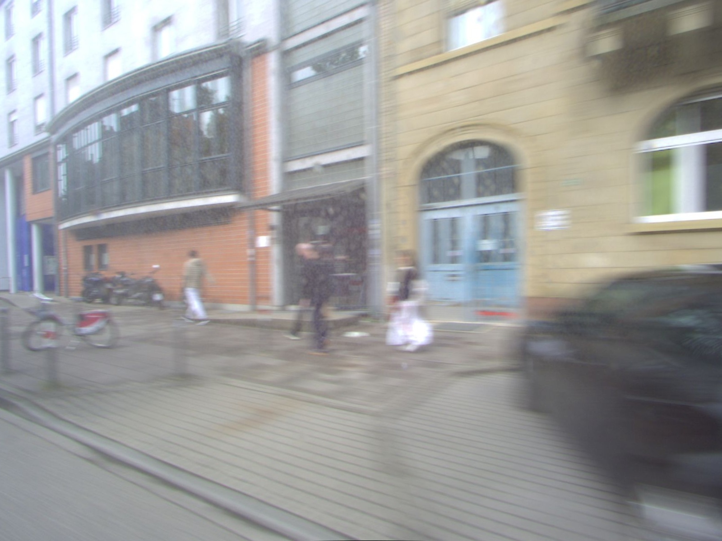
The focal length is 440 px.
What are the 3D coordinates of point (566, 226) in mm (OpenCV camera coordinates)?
(3565, -729, 7618)

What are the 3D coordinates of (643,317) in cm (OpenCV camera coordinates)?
(166, 27, 257)

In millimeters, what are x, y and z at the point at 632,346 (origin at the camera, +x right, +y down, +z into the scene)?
(1658, 442, 2668)

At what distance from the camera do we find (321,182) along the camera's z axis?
39.1 feet

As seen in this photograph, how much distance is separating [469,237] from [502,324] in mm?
1863

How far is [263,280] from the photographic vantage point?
12791 mm

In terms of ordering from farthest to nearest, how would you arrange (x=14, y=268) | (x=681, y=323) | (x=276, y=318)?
(x=14, y=268) → (x=276, y=318) → (x=681, y=323)

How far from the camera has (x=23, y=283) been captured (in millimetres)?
26596

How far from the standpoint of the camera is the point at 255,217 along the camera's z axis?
12944mm

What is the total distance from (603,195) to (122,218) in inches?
623

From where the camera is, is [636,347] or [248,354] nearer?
[636,347]

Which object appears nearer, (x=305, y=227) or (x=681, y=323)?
(x=681, y=323)

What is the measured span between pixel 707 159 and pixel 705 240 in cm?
632

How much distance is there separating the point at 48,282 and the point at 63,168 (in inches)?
334

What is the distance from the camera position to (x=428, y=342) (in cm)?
661

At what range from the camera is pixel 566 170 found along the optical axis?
7600 mm

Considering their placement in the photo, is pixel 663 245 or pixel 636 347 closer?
pixel 636 347

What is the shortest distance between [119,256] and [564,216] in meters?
16.5

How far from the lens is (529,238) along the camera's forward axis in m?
8.40

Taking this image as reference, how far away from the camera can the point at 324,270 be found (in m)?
6.78

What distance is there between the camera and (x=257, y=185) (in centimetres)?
1291

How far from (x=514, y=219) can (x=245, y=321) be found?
6.27 m

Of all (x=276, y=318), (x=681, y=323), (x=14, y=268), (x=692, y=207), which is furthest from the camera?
(x=14, y=268)
